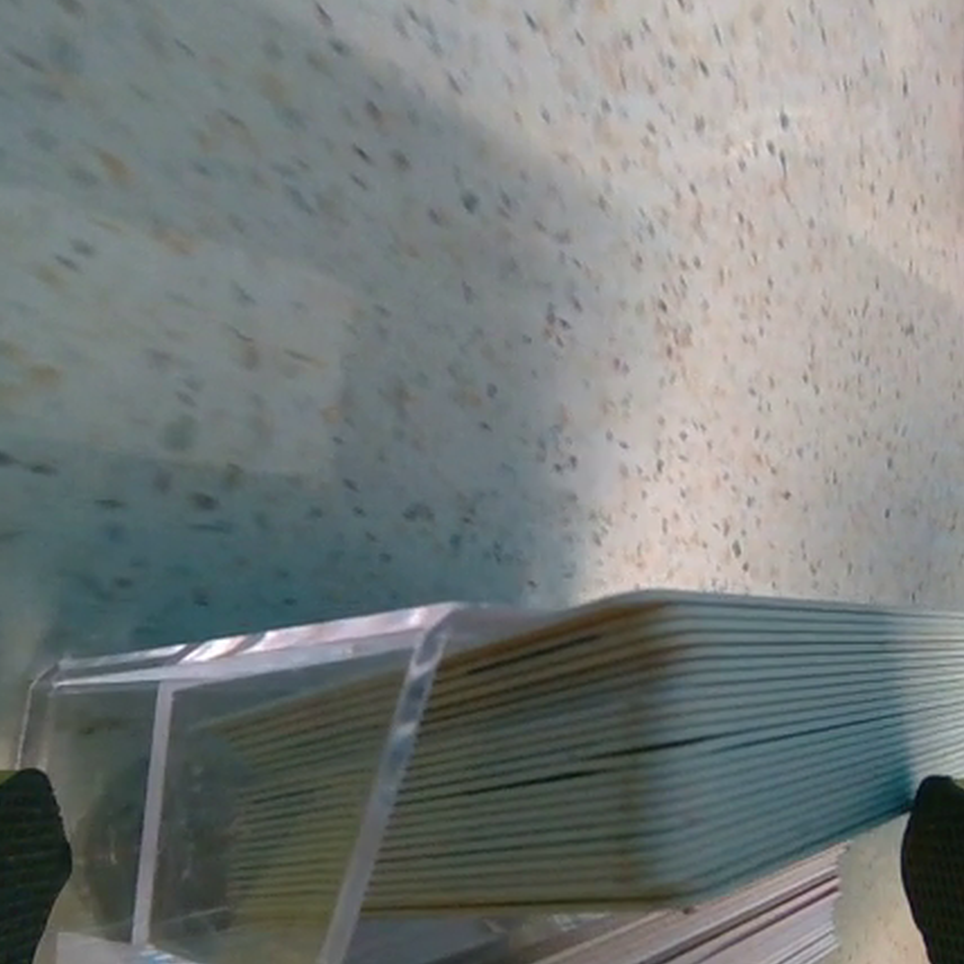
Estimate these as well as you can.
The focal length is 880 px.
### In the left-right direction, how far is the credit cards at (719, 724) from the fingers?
Right: 1.9 cm

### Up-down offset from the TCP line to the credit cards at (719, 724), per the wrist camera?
Up: 2.4 cm

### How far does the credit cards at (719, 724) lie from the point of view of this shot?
Approximately 7.1 cm

